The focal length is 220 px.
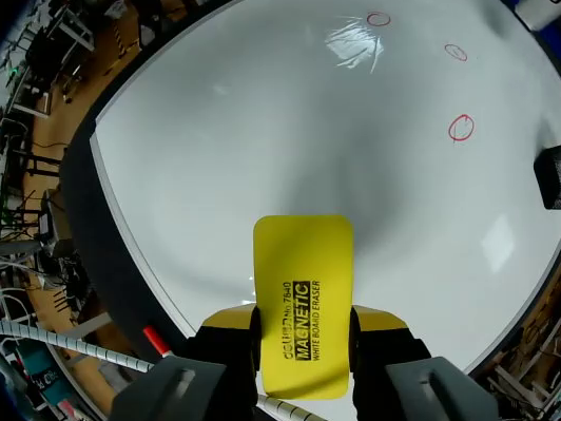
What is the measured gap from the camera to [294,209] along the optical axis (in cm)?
18.2

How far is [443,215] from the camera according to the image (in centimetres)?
16.3

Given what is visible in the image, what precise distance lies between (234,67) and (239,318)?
222 mm

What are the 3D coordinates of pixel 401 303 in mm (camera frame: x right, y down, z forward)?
(108, 85, 168)

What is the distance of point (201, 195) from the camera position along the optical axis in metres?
0.194

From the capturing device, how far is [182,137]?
0.198 m

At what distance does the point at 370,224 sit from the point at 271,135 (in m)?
0.113

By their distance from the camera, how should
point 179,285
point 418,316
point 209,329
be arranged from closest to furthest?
point 209,329 → point 418,316 → point 179,285

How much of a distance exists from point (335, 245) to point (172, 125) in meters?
0.203

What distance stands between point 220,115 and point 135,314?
0.252m

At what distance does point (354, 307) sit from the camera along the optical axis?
93 mm

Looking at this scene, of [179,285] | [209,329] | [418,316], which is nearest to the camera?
[209,329]

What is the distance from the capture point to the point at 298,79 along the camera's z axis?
0.600 ft

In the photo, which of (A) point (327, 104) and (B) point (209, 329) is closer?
(B) point (209, 329)

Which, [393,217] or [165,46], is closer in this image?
[393,217]

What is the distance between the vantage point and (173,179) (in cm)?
19.9

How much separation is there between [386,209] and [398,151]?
5.3 cm

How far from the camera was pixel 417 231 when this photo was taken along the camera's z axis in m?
0.167

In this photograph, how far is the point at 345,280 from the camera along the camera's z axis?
3.55 inches

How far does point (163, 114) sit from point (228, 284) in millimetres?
188

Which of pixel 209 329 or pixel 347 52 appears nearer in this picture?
pixel 209 329

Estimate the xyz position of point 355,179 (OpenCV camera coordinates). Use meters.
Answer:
(0.062, -0.026, 0.176)

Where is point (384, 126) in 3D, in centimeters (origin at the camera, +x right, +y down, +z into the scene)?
(9.0, -7.6, 17.2)
